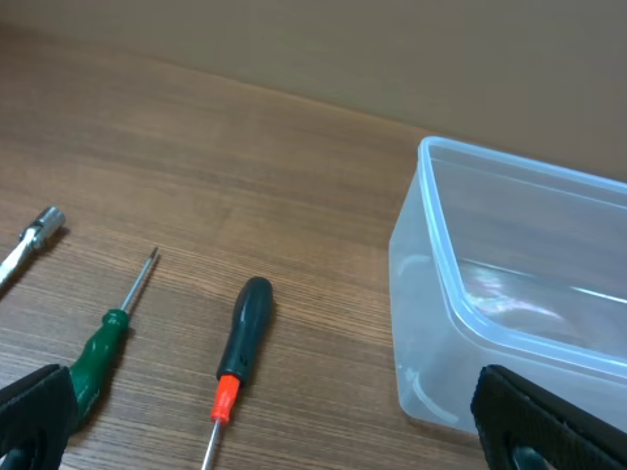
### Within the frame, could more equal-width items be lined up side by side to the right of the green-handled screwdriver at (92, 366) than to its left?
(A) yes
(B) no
A

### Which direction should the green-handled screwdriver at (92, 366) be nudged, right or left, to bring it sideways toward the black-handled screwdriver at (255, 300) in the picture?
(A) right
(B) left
A

